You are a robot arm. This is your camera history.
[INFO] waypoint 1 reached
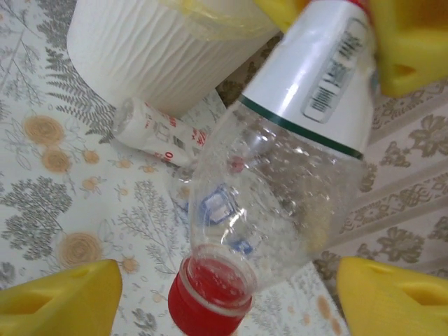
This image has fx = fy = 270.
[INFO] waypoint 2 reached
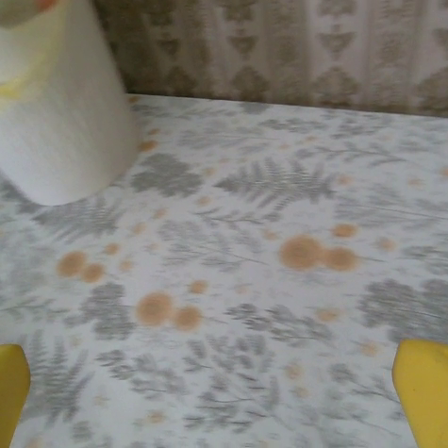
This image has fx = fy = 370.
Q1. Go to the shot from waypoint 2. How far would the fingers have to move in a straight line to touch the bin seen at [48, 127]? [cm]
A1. 43

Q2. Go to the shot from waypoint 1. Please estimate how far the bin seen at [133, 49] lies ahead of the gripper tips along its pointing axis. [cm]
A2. 29

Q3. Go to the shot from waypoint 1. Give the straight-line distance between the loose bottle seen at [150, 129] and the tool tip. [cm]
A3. 30

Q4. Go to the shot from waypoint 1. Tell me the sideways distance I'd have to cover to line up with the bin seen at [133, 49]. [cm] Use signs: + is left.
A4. 11

